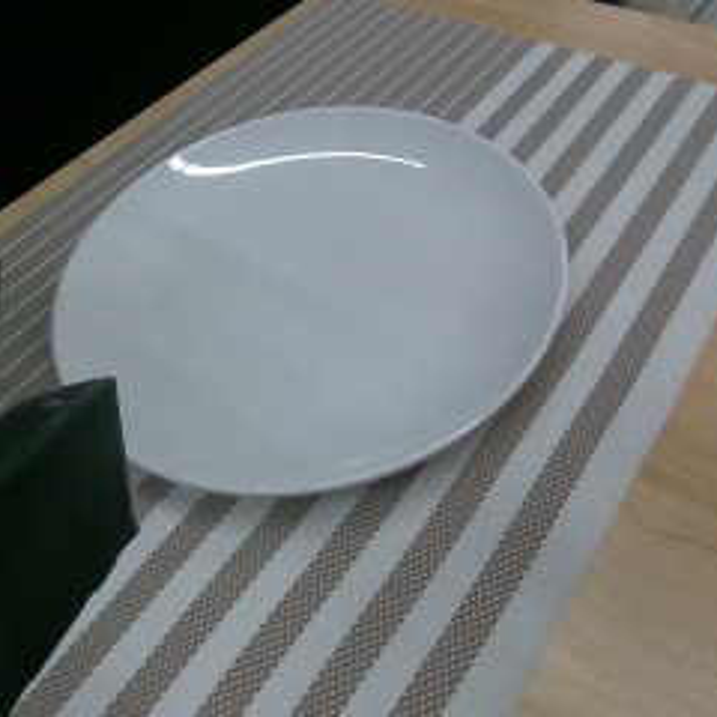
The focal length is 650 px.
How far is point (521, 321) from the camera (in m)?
0.23
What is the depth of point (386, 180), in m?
0.30
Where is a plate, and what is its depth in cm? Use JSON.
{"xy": [315, 285], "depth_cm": 27.1}
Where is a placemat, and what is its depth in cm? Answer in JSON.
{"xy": [357, 601], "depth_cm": 19.4}
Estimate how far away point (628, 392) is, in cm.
22.7
